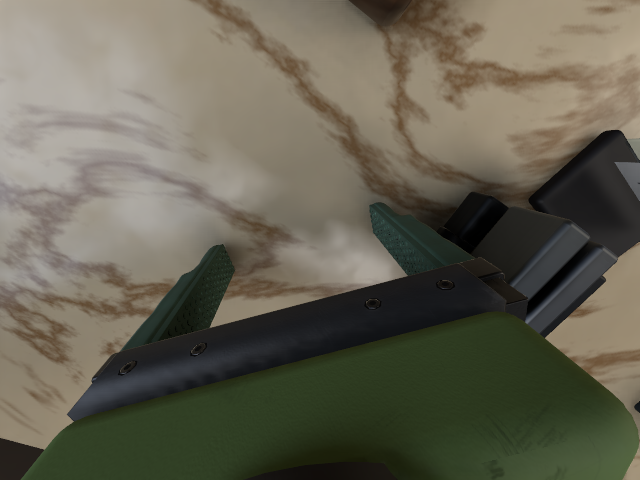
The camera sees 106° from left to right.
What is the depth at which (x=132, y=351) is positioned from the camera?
2.94 inches

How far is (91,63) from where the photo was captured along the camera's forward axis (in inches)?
5.70

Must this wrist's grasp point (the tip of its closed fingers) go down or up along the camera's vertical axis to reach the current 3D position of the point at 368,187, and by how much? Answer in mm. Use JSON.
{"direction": "up", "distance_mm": 37}

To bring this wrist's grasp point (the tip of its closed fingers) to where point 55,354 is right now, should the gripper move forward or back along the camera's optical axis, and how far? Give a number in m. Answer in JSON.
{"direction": "forward", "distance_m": 0.029}

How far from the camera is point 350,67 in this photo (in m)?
0.15

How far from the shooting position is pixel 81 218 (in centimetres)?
17.5

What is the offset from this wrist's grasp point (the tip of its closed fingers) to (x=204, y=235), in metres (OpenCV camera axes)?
(-0.072, -0.002, -0.001)

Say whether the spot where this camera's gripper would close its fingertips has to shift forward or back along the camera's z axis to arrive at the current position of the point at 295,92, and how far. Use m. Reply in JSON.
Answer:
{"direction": "back", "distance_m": 0.030}

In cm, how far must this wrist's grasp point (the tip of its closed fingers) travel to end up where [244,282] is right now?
6.0

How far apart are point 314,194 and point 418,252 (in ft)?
0.30

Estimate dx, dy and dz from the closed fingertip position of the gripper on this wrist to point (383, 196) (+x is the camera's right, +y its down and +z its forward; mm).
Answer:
(62, -31, -5)

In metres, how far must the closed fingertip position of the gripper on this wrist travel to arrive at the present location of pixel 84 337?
0.21

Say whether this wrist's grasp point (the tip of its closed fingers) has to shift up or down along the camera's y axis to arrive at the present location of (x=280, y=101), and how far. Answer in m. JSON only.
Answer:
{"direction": "up", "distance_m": 0.087}

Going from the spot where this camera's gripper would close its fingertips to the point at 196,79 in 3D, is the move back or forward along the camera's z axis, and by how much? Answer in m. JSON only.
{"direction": "back", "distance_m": 0.035}

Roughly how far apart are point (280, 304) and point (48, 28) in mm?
223

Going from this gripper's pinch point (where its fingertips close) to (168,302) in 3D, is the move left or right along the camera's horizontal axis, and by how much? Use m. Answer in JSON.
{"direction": "left", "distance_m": 0.059}

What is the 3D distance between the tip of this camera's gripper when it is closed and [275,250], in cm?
2.2

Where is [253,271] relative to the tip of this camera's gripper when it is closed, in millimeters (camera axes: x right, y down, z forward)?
(-38, 26, 11)

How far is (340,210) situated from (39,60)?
0.663 ft

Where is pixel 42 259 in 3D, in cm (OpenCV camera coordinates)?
(-20.9, 1.5, 18.4)
